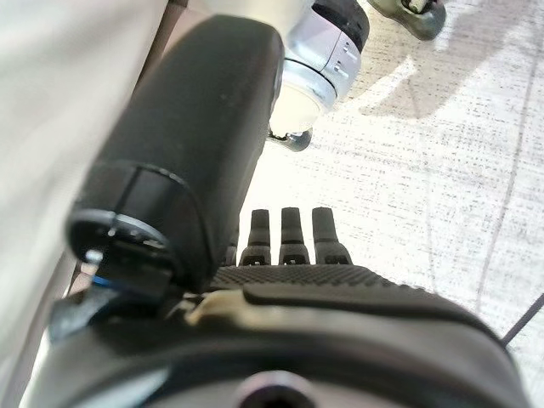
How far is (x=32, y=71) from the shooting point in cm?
29.6

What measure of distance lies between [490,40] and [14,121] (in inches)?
30.72

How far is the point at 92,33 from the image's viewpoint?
0.32 meters

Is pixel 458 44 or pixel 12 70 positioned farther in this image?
pixel 458 44

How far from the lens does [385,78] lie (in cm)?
52.0

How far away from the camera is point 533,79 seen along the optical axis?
1.505ft

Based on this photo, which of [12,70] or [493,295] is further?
[493,295]

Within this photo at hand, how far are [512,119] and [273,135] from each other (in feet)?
1.46

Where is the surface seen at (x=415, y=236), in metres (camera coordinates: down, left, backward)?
(0.067, -0.325, -0.511)

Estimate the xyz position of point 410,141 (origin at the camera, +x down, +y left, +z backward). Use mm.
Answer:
(-121, -316, -511)

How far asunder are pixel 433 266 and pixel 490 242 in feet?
0.36

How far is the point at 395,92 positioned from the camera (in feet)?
1.69

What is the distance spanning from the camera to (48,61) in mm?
302

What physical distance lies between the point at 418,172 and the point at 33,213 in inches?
25.39

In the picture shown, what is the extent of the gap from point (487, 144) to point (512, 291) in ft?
0.91

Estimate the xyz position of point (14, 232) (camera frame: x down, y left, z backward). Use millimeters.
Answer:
(39, 306, -331)

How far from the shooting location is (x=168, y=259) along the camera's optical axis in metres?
0.05

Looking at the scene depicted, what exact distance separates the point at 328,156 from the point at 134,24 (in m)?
0.41

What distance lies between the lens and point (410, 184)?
20.15 inches

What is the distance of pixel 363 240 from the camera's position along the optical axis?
0.53m

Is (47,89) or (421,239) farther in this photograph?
(421,239)
